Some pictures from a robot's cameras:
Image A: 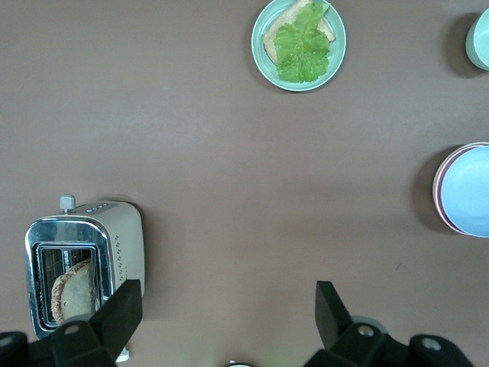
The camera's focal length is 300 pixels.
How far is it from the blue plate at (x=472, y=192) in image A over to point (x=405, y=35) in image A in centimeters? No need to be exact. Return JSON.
{"value_cm": 38}

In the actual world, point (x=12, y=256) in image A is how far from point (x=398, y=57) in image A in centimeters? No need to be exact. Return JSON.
{"value_cm": 99}

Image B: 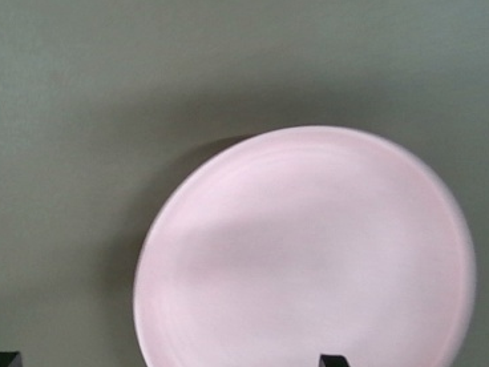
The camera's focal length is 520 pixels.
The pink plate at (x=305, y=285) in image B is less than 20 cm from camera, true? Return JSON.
{"value": false}

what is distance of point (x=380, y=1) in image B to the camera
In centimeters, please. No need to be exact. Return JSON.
{"value_cm": 31}

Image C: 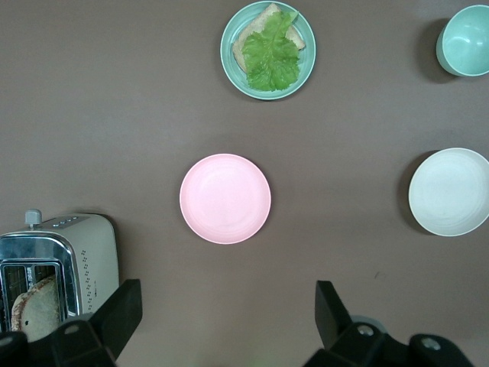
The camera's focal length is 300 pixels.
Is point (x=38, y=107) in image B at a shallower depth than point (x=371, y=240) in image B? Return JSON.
{"value": true}

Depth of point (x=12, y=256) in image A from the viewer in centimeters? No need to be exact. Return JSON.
{"value_cm": 69}

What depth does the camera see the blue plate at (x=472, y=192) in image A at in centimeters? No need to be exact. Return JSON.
{"value_cm": 66}

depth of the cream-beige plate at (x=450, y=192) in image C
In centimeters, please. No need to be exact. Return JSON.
{"value_cm": 65}

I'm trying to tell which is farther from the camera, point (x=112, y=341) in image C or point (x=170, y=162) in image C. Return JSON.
{"value": "point (x=170, y=162) in image C"}

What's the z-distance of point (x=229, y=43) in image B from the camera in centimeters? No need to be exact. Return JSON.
{"value_cm": 30}

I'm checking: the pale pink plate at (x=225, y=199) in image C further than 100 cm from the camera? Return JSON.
{"value": false}

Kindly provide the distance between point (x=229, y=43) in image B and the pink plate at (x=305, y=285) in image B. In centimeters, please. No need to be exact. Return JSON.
{"value_cm": 16}

